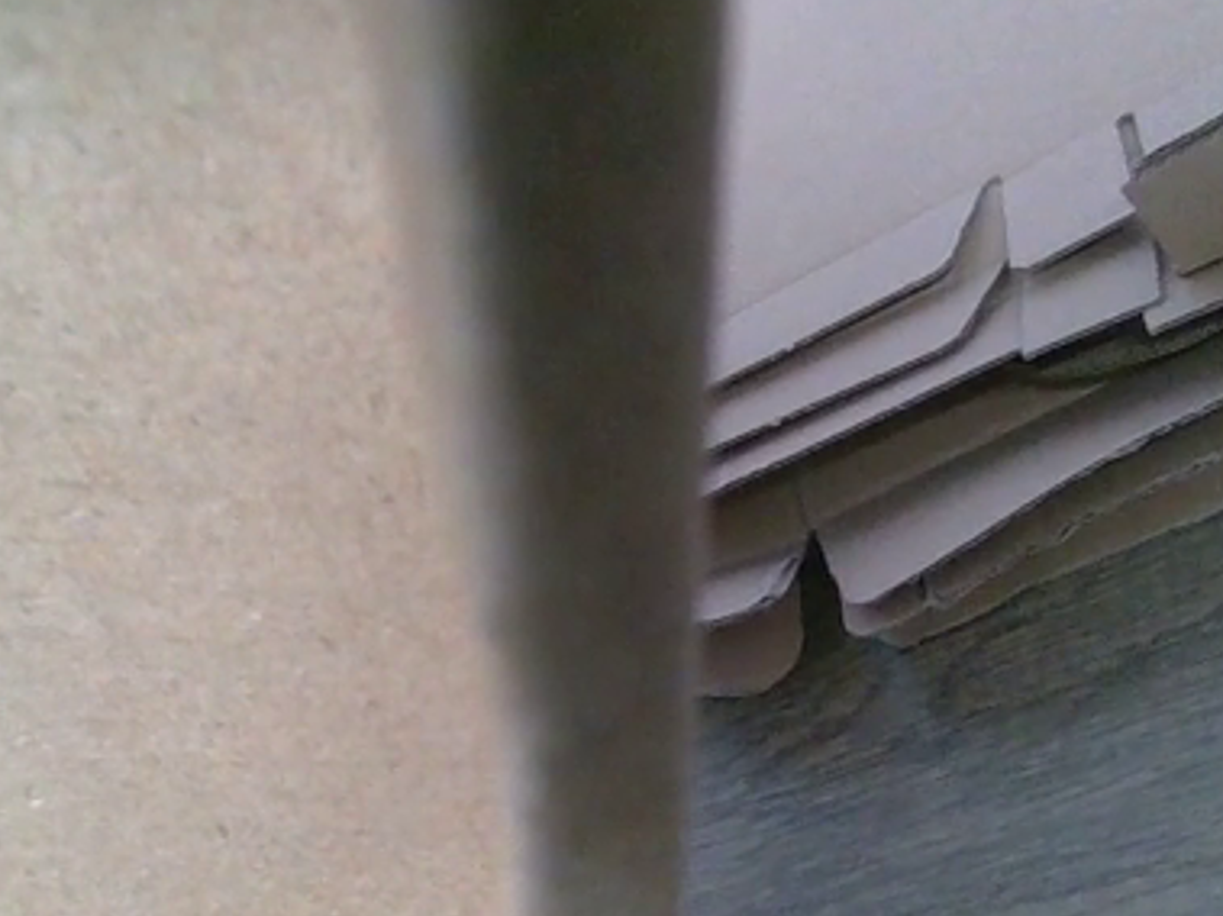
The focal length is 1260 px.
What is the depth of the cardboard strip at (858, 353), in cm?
26.2
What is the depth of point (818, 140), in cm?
32.6
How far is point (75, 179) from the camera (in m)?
0.064
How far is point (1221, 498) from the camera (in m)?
0.239
